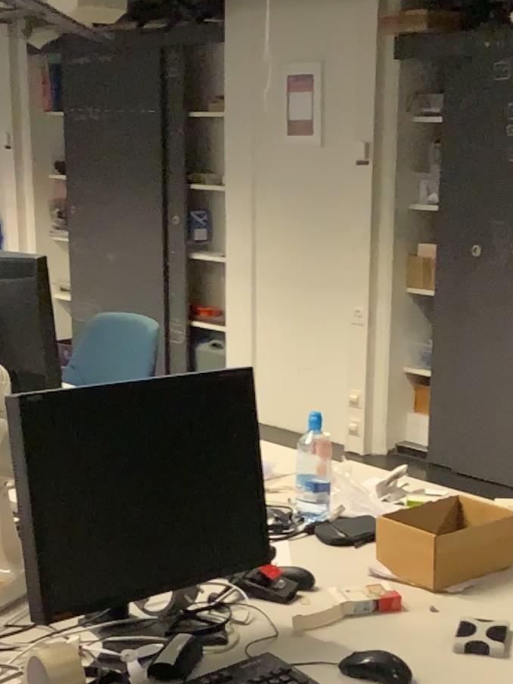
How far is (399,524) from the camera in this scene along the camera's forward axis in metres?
2.28

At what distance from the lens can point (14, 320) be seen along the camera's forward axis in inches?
117

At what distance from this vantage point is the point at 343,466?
2738mm

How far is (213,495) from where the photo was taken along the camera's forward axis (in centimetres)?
199

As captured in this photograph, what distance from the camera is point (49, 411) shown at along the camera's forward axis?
1.79 meters

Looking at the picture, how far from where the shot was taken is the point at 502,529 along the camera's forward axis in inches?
89.7

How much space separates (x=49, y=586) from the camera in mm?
1802

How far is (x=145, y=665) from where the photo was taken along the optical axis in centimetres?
181

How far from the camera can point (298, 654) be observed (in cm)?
188
